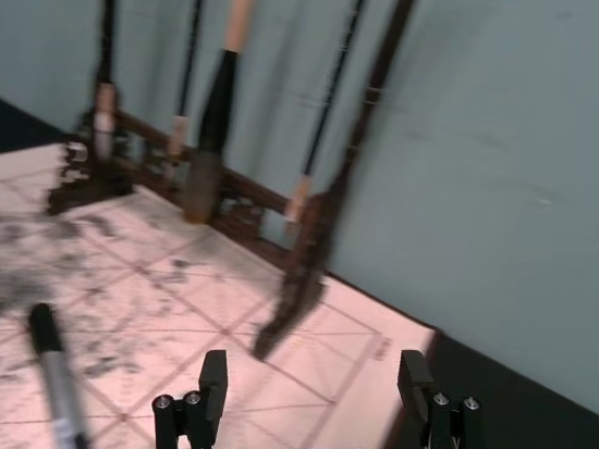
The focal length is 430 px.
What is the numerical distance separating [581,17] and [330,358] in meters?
0.312

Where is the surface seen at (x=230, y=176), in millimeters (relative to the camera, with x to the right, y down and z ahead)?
(-55, -38, 342)

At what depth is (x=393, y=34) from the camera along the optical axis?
0.250 metres

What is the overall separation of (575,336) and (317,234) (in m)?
0.251

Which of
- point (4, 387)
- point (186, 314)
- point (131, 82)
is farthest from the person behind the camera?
point (131, 82)

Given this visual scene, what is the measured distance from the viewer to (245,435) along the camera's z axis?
267mm

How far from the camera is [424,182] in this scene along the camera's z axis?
39.0 centimetres

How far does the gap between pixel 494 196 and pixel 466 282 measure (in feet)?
0.280

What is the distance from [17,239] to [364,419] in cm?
32.0

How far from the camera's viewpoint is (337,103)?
403 mm

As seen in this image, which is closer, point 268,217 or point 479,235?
point 479,235

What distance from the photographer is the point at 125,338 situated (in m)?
0.305

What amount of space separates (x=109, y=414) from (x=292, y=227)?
6.69 inches

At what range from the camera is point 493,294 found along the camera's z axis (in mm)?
391

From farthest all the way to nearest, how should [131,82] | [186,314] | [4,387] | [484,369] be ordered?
[131,82], [484,369], [186,314], [4,387]

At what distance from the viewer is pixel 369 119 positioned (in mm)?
275

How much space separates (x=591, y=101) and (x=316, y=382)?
29.2 cm

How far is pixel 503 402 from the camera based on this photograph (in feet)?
1.123

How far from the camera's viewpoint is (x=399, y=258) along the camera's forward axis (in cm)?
42.2

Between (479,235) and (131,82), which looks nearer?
(479,235)

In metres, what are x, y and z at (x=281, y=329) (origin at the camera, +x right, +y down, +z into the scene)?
(-0.014, 0.081, 0.329)

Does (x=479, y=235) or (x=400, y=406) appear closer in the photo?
(x=400, y=406)

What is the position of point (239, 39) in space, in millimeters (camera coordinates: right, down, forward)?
(-40, -123, 285)
